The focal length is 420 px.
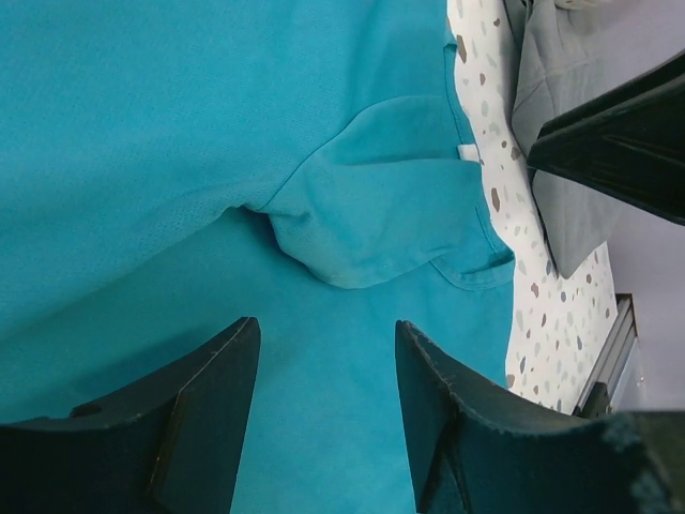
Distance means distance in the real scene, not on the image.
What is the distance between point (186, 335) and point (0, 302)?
5.7 centimetres

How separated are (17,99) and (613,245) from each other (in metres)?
0.704

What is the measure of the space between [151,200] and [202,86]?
0.050m

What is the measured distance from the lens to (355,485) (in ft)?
0.711

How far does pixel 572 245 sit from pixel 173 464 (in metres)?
0.428

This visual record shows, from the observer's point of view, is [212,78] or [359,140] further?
[359,140]

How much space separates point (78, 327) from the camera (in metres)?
0.132

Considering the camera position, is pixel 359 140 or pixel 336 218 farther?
pixel 359 140

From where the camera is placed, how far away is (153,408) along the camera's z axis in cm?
7.1

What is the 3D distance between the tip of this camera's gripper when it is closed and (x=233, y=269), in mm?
50

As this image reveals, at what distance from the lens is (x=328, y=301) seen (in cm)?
20.7

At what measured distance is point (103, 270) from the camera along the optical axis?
0.430 ft

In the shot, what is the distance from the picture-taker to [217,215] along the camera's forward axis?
153 mm

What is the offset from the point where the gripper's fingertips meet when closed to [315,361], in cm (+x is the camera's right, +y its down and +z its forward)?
(-0.8, 2.4, 5.2)

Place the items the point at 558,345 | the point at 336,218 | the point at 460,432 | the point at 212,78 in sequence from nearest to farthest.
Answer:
the point at 460,432 < the point at 212,78 < the point at 336,218 < the point at 558,345

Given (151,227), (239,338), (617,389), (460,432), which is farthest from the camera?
(617,389)

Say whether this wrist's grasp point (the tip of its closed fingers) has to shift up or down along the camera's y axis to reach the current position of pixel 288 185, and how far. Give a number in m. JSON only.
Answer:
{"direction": "up", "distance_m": 0.054}

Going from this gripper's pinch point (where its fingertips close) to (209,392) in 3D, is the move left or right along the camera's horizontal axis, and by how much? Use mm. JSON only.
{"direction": "left", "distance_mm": 23}

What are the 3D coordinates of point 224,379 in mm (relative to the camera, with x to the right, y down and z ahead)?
(-31, 30, 104)

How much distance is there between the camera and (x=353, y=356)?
0.218m

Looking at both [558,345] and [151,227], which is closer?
[151,227]

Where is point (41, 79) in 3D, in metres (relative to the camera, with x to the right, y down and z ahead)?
(-0.093, -0.055, 0.125)

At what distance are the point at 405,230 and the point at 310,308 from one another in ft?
0.217

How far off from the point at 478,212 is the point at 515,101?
13.8cm

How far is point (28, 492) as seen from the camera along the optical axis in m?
0.045

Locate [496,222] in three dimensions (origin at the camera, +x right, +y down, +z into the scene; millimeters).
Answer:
(120, -31, 341)

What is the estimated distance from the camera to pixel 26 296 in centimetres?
12.0
